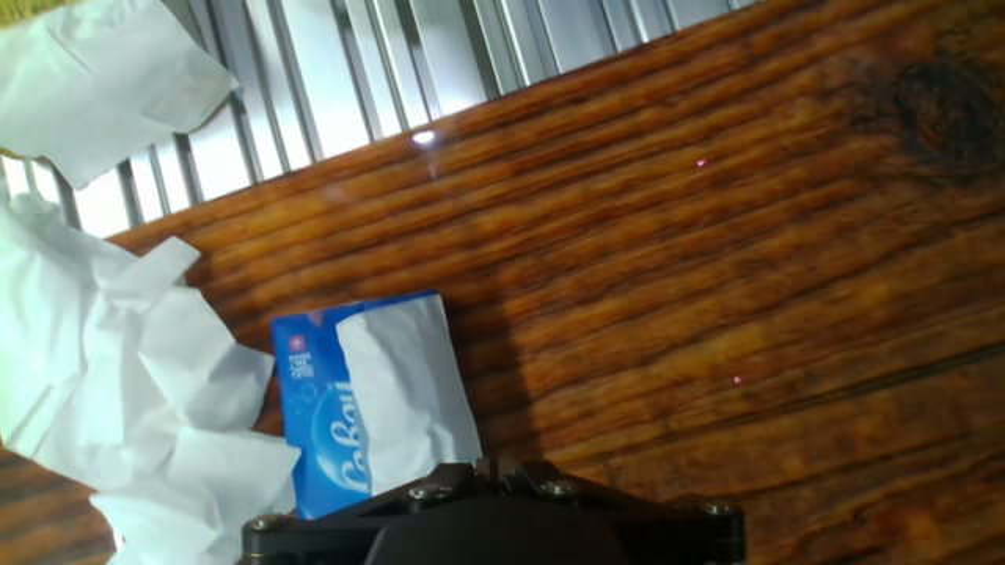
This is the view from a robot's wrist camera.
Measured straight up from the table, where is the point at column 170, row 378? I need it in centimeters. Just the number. 3.5
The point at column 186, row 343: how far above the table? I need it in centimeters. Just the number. 3.0
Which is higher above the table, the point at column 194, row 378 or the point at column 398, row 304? point at column 398, row 304
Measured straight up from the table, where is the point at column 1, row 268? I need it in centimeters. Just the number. 2.7
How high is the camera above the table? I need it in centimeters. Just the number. 44.0
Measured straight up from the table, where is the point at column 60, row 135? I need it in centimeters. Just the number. 3.4
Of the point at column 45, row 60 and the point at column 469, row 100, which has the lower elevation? point at column 469, row 100
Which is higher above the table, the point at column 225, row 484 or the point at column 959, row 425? point at column 225, row 484
